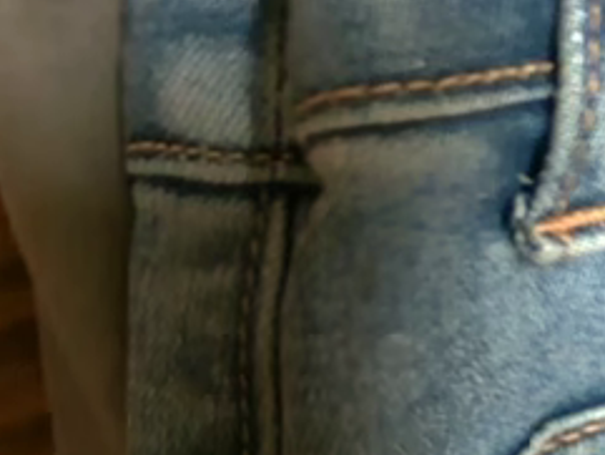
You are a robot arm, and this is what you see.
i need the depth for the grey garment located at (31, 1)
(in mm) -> 90
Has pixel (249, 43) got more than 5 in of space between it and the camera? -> No.
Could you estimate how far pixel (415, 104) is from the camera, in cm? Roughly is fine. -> 8
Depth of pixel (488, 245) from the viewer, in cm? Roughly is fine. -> 8
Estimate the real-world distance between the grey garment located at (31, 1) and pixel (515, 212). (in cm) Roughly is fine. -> 6
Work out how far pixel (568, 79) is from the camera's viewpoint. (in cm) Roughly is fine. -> 8
